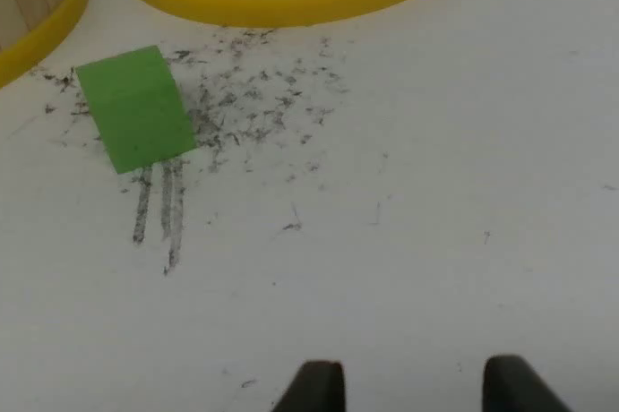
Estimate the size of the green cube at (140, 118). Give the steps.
Physical size ≈ 4.7 cm
Endpoints: (116, 57), (158, 161)
Size in the image = sqrt((158 - 116)^2 + (161 - 57)^2) = 112 px
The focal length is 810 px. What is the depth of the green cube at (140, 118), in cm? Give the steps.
Distance from the camera = focal length * physical size / size in the image = 810 * 4.7 / 112 = 34.0 cm
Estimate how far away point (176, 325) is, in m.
0.283
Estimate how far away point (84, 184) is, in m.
0.344
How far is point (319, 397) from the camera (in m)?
0.101
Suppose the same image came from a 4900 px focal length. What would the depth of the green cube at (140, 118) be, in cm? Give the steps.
Distance from the camera = focal length * physical size / size in the image = 4900 * 4.7 / 112 = 205.6 cm
